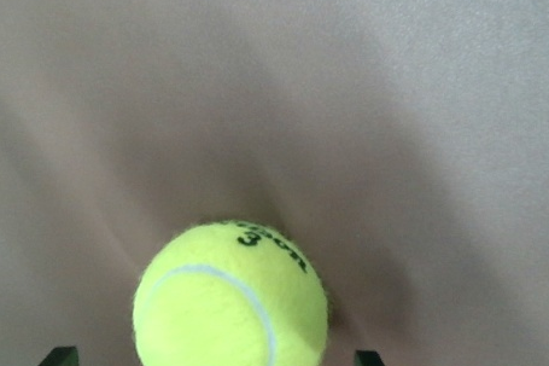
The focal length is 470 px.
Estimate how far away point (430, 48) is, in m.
0.156
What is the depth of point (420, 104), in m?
0.161
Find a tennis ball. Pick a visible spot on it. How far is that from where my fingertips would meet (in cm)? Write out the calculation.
Where the fingertips would meet: pixel (220, 361), depth ≈ 16.4 cm
Tennis ball: pixel (231, 298), depth ≈ 14.2 cm
Ahead = object depth - fingertip depth = 14.2 - 16.4 = -2.2 cm
Right of the fingertips ≈ 0.5 cm
Down from the fingertips ≈ -2.7 cm
Distance = √(ahead² + right² + down²) = √((-2.2)² + 0.5² + (-2.7)²) = 3.5 cm
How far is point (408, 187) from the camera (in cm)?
16.9
